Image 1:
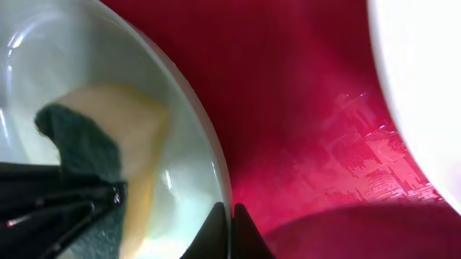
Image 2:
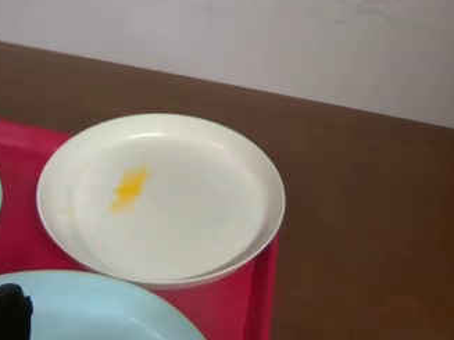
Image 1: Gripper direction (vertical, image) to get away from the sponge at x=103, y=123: down.
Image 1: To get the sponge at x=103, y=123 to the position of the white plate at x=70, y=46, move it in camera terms 3.5 centimetres to the left, 4.1 centimetres up and 3.4 centimetres forward.
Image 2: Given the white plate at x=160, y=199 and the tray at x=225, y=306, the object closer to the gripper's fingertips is the tray.
